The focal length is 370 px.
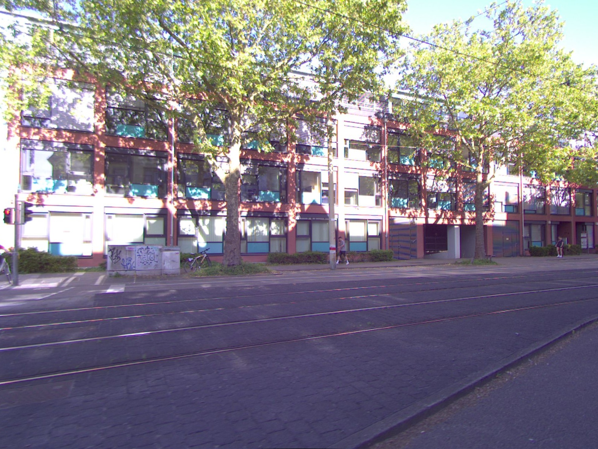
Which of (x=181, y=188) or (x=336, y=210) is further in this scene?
(x=336, y=210)

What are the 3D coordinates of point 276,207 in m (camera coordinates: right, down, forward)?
(-1.43, -1.03, 24.01)

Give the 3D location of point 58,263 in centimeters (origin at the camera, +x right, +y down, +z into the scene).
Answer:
(-1157, 183, 1784)

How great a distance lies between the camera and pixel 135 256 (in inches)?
660

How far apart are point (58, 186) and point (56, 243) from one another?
9.33 ft

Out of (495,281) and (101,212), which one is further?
(101,212)

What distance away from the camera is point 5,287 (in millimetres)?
12680

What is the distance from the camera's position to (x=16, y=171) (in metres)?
18.6

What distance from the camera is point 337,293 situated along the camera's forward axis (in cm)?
925

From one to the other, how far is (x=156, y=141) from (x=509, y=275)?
18750 millimetres

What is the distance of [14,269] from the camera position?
556 inches

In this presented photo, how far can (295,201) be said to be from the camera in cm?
2451

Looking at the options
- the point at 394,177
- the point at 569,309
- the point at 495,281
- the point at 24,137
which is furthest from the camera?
the point at 394,177

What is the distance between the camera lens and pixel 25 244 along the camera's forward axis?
17875mm

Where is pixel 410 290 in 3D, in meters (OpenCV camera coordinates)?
(2.79, 1.60, 9.18)

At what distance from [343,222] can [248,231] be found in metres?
7.10

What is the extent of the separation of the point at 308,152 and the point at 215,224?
308 inches

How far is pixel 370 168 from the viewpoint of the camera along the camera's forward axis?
2701cm

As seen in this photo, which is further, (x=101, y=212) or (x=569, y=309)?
(x=101, y=212)

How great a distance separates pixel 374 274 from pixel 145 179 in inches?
698

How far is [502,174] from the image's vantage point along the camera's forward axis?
32.6 m

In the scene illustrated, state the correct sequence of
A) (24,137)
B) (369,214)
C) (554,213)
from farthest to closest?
(554,213) → (369,214) → (24,137)

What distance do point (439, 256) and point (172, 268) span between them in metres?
19.9
